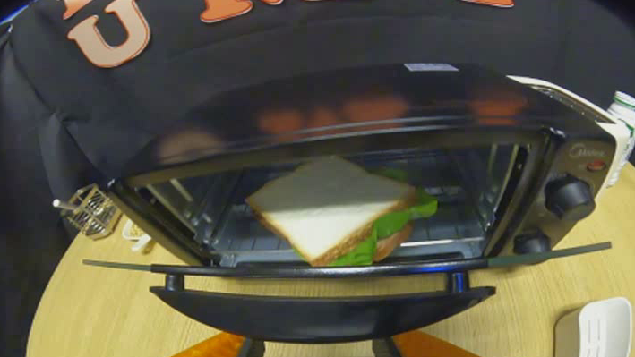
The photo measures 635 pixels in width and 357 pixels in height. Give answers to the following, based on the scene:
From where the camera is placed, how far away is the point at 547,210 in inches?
6.18

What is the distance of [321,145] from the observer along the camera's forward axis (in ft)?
0.537

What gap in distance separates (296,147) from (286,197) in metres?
0.145

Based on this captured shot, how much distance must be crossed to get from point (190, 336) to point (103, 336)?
0.186m

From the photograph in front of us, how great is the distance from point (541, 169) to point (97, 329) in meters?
0.571

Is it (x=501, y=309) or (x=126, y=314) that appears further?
(x=126, y=314)

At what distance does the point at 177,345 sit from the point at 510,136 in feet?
1.245

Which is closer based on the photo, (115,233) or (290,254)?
(290,254)

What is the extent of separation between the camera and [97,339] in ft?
0.929

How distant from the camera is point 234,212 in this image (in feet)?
1.082

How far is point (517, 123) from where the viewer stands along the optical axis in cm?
13.6

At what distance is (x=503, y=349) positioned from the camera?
172 mm

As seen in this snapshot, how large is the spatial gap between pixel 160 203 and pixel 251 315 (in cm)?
18.1

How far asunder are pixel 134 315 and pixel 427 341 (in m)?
0.390

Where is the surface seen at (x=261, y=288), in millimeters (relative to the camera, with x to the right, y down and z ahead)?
(-59, 129, 280)

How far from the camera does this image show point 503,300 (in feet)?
0.706

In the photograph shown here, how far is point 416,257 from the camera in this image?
255 millimetres

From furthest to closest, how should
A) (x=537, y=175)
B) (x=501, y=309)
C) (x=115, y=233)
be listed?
(x=115, y=233) > (x=501, y=309) > (x=537, y=175)

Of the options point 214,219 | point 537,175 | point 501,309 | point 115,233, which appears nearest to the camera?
point 537,175

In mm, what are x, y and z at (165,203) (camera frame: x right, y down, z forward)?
(-128, 20, 223)

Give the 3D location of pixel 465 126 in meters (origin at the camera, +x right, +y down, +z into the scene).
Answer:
(0.079, -0.035, 0.143)

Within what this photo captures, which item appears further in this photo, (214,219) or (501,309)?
(214,219)

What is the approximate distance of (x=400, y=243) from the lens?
0.261 m
